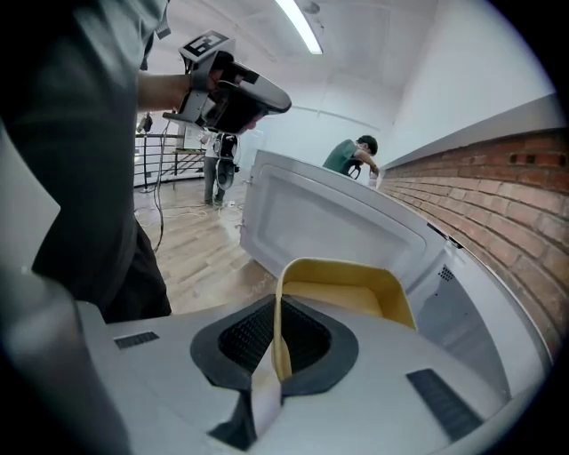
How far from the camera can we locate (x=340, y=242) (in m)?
0.197

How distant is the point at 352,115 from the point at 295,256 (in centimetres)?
308.5

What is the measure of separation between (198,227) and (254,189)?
1.429 metres

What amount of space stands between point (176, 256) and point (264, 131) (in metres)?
3.259

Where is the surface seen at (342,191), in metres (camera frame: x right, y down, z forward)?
(0.081, -0.049, 0.170)

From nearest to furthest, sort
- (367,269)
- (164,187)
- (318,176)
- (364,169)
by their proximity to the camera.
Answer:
1. (367,269)
2. (318,176)
3. (164,187)
4. (364,169)

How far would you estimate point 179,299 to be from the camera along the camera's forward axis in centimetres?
68.1

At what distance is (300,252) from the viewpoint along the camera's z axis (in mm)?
244

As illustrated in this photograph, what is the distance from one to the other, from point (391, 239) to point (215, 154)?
186.8 cm

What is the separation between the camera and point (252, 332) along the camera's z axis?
73 millimetres

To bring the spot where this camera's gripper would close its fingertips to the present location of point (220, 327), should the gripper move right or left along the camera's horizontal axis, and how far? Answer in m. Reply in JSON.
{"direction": "left", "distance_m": 0.026}

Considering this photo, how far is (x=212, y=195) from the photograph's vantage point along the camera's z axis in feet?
5.968

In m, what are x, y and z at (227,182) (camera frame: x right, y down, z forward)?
(-0.789, -0.640, 1.770)

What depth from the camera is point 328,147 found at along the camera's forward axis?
2.400m

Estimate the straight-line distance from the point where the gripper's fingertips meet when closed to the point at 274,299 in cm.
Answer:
0.8

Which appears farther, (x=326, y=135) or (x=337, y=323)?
(x=326, y=135)

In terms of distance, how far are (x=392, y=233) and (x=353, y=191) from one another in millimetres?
77

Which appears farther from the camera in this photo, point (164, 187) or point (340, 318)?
point (164, 187)

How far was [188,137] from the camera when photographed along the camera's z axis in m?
1.382

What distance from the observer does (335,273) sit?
0.139 meters

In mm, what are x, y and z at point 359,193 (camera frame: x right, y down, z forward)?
(100, -45, 157)

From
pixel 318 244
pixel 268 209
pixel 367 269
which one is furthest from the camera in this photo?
pixel 268 209

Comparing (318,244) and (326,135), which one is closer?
(318,244)

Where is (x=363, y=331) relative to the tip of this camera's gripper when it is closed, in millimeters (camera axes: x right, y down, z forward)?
(50, 2, -52)

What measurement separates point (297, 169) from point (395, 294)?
0.227 m

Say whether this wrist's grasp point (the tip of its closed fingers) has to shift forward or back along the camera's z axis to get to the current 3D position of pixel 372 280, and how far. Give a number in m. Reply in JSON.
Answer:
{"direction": "forward", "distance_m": 0.039}

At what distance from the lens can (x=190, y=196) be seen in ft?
6.031
